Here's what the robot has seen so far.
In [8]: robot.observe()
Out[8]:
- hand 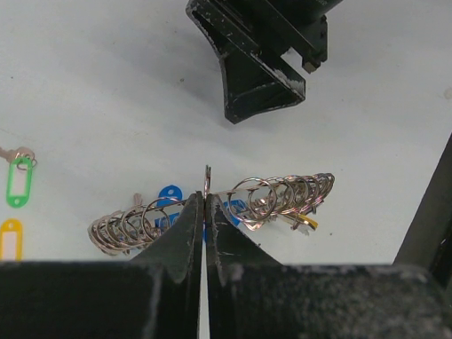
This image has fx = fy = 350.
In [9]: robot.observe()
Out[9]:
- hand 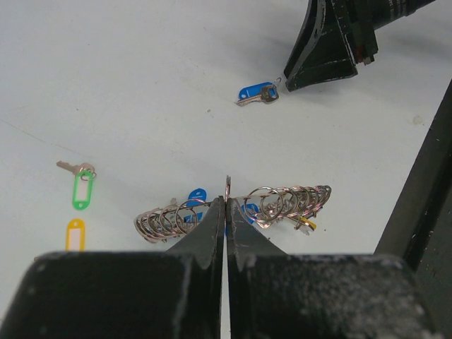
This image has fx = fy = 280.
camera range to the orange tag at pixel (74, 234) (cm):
32.6
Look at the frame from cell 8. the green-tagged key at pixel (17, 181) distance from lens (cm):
32.3
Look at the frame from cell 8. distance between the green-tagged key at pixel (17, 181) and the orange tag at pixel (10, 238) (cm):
5.5
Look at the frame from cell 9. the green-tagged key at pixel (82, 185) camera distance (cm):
34.3
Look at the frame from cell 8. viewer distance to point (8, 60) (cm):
35.6
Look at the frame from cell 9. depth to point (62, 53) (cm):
40.5
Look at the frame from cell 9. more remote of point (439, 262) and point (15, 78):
point (15, 78)
